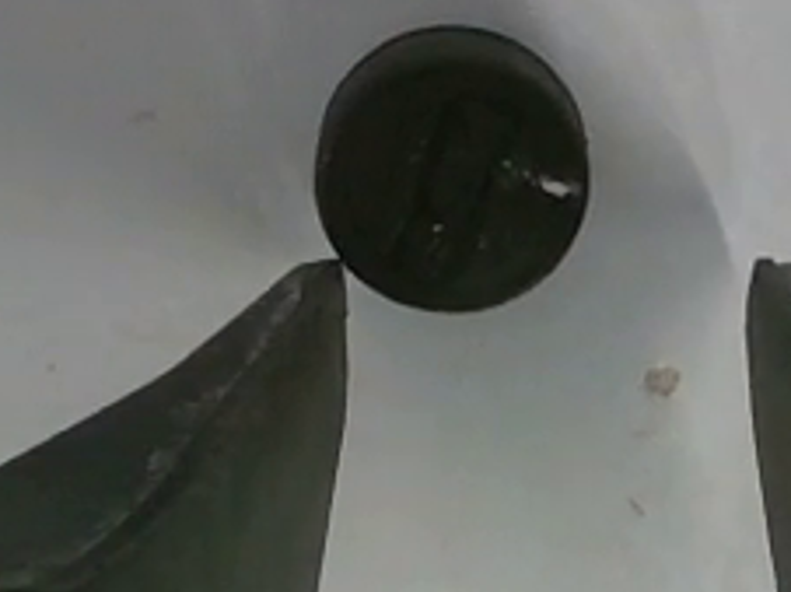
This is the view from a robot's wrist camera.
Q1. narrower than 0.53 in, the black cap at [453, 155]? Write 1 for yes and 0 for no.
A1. 0

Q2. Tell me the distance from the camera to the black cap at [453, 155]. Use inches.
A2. Estimated at 5.7 in.

